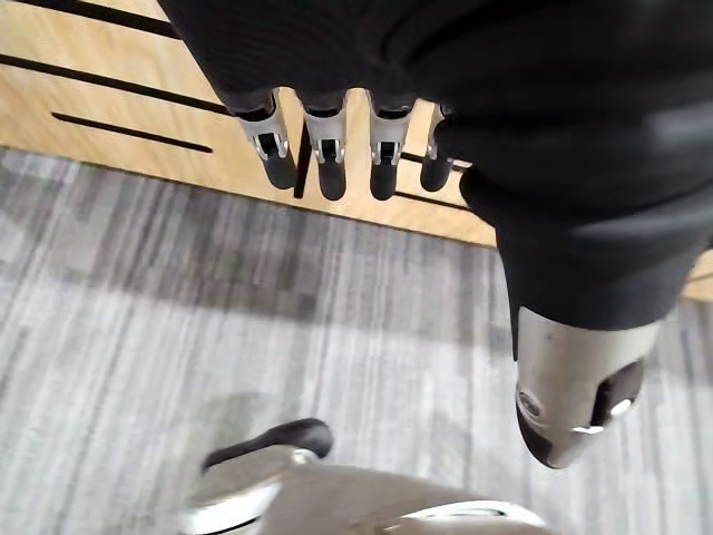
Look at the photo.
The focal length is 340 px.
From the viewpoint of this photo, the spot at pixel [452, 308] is seventy-one centimetres away.
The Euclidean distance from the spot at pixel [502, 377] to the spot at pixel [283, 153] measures sixty-nine centimetres.
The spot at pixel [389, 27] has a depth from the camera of six centimetres.
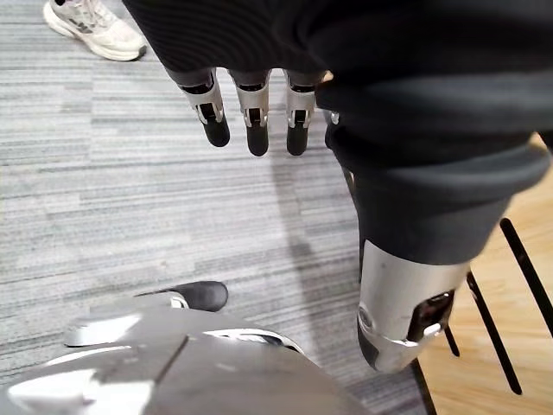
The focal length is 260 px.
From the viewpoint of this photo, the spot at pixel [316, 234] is sixty-nine centimetres away.
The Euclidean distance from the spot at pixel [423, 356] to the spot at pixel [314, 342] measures twenty-three centimetres.
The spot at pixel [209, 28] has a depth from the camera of seven centimetres.
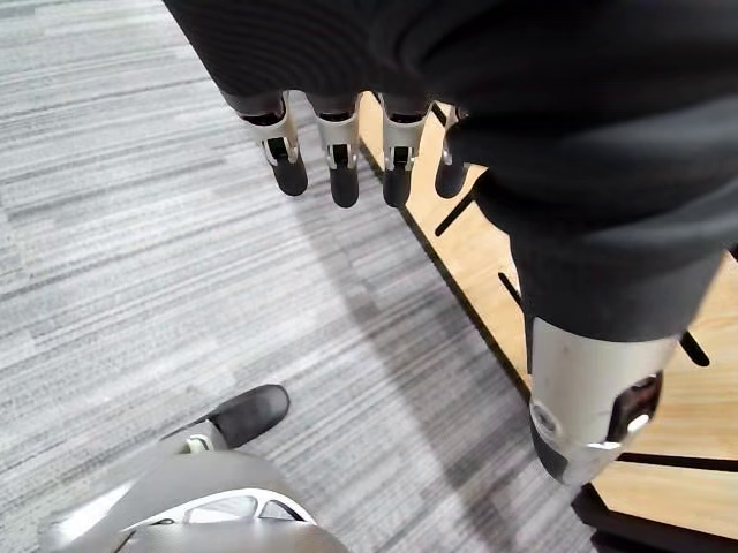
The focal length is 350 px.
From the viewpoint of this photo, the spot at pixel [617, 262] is six centimetres away.
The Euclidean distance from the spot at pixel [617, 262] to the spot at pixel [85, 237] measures seventy-five centimetres.
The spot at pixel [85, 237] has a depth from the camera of fifty-eight centimetres.
